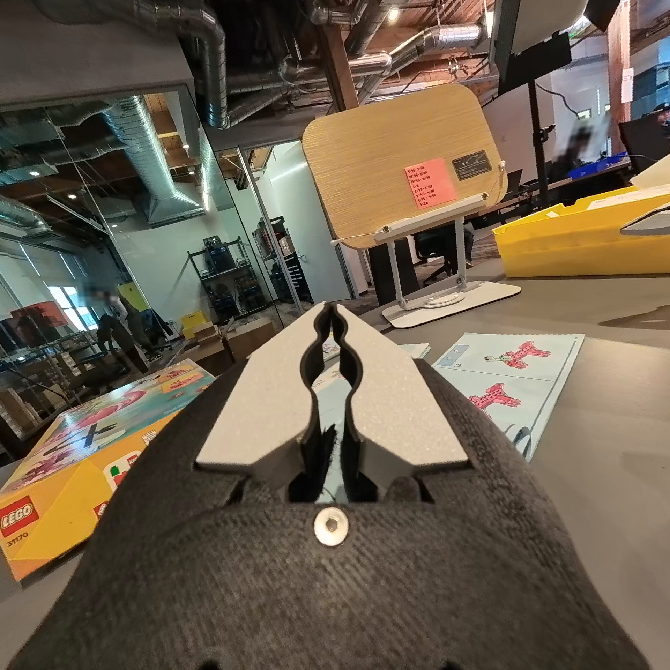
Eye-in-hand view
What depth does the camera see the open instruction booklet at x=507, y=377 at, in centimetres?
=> Roughly 27 centimetres
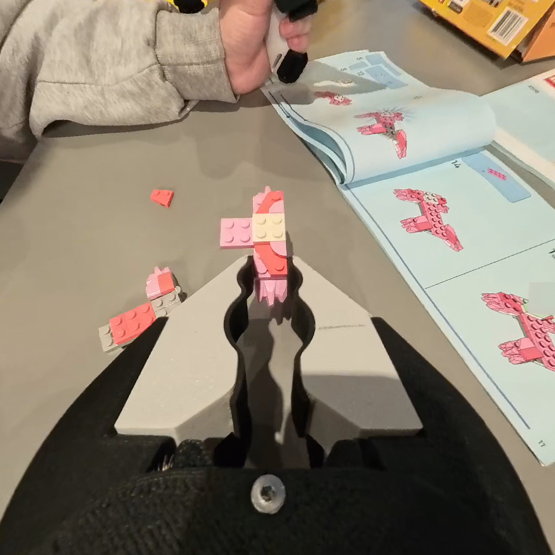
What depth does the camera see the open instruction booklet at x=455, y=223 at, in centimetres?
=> Roughly 21 centimetres
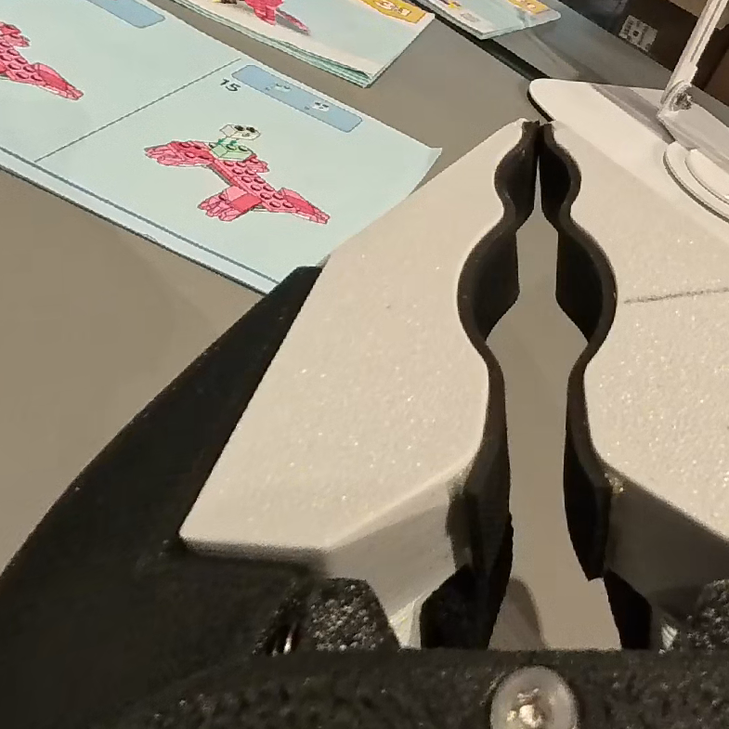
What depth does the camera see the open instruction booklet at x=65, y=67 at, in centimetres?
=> Roughly 28 centimetres
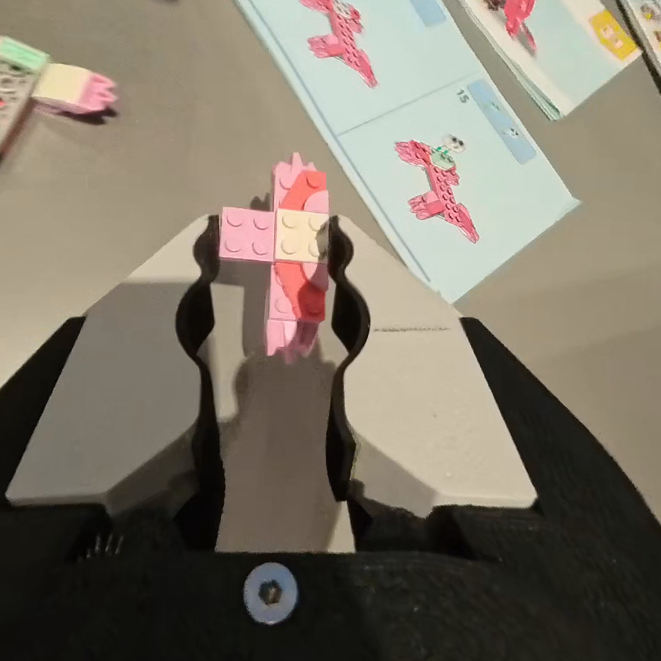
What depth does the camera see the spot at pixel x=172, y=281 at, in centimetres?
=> Roughly 10 centimetres
